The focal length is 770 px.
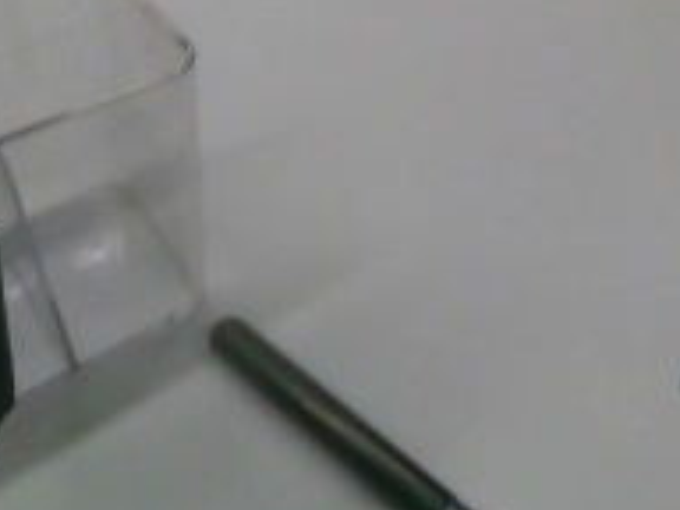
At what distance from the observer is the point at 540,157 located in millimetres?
267

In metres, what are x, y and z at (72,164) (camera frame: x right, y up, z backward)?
(-0.053, 0.018, -0.147)

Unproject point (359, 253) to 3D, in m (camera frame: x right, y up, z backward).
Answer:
(0.005, 0.001, -0.235)

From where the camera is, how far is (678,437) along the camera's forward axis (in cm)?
20.9

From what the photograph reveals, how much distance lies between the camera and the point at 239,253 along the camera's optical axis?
0.756ft

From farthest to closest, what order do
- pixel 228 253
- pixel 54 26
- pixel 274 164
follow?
pixel 274 164 → pixel 228 253 → pixel 54 26

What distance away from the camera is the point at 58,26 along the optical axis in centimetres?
18.0

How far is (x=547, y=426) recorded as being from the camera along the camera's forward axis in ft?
0.679

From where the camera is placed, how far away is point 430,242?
24.0 centimetres

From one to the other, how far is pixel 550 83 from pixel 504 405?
138 mm

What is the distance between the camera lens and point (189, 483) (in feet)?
0.614

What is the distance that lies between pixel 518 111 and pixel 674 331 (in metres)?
0.095

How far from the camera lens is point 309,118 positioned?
0.269 metres

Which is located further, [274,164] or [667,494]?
[274,164]

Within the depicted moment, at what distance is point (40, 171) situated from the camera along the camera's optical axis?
0.469 ft

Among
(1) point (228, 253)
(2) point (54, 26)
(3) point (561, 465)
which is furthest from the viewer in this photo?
(1) point (228, 253)

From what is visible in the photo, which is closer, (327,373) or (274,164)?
(327,373)

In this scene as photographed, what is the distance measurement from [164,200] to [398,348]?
0.263 ft

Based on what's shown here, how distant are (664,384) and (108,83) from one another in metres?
0.171

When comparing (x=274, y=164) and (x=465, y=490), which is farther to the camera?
(x=274, y=164)

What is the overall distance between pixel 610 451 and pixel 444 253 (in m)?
0.071

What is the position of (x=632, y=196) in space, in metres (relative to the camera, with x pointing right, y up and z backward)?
(0.095, 0.020, -0.260)

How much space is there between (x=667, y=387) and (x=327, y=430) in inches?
3.77
